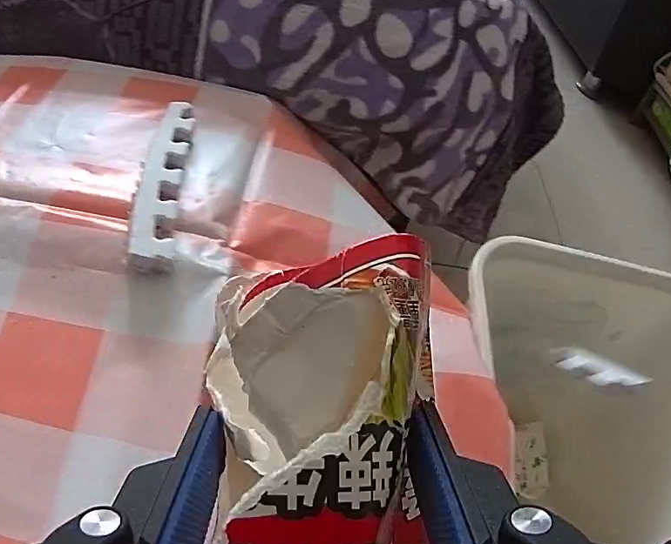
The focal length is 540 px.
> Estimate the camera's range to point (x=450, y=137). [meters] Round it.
About 0.42 m from the camera.
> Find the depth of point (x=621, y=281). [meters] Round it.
Depth: 0.36 m.
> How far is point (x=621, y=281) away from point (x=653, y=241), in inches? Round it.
Roughly 23 in in a straight line.
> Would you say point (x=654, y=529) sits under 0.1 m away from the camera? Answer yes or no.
No.
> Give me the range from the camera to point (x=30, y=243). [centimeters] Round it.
26 cm.
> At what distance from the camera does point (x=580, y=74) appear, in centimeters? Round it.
Point (x=580, y=74) sits about 116 cm away.
